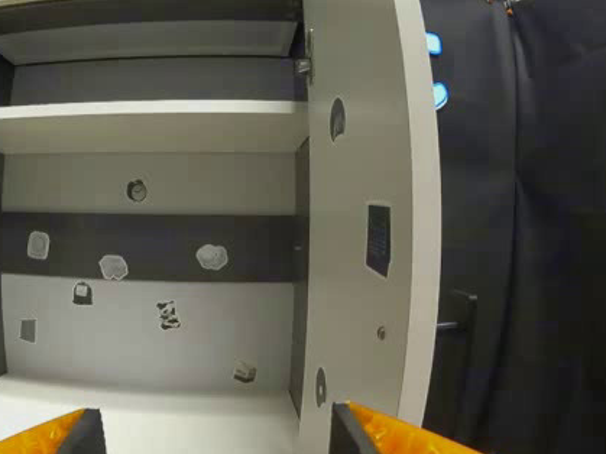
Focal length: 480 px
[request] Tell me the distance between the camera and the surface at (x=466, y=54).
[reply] About 1106 millimeters from the camera.
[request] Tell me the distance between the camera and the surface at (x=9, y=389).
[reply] About 587 millimeters from the camera.
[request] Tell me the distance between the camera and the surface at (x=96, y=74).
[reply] About 689 millimeters from the camera.
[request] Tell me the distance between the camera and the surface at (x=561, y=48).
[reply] About 942 millimeters from the camera.
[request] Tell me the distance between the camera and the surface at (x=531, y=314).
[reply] About 1045 millimeters from the camera.
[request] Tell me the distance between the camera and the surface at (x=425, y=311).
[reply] About 214 millimeters from the camera.
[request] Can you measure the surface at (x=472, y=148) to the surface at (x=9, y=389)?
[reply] They're about 1149 millimeters apart.
